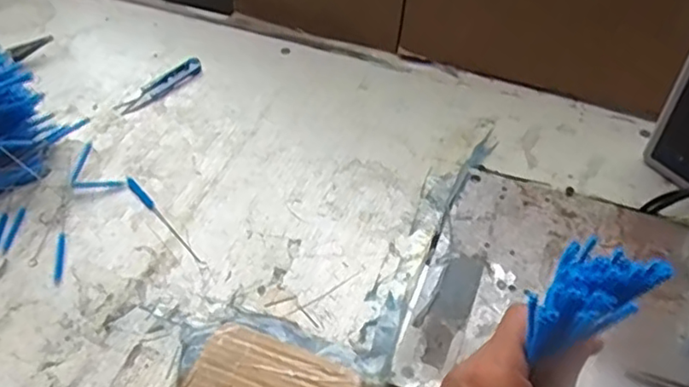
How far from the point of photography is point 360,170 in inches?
23.50

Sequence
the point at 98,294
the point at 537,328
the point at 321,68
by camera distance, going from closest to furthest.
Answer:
the point at 537,328
the point at 98,294
the point at 321,68

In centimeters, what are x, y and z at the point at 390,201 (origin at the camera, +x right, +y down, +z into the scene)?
(4.1, 0.7, 56.9)

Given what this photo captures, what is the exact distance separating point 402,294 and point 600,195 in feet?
0.708

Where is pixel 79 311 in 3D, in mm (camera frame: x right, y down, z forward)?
(-205, 92, 486)

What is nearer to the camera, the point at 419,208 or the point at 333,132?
the point at 419,208

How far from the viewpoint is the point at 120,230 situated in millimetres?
543

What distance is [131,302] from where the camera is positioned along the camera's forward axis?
49.4 centimetres

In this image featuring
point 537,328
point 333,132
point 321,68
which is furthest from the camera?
point 321,68

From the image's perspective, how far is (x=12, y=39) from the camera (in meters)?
0.735

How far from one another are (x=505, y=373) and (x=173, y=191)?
0.352 m

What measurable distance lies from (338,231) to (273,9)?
393mm

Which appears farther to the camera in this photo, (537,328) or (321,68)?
(321,68)

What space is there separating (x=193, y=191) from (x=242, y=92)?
14.9 cm

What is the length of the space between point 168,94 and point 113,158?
0.105m

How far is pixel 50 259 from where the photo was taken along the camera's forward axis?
20.49 inches

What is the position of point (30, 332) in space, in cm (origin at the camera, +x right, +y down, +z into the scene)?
(-23.8, 10.5, 47.6)

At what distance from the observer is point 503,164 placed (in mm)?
594

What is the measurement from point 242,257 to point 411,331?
0.508 ft

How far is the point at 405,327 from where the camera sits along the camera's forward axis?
0.470 meters

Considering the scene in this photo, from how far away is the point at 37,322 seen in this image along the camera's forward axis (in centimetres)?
48.0

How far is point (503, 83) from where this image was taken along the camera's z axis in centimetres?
69.2

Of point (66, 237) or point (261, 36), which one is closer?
point (66, 237)
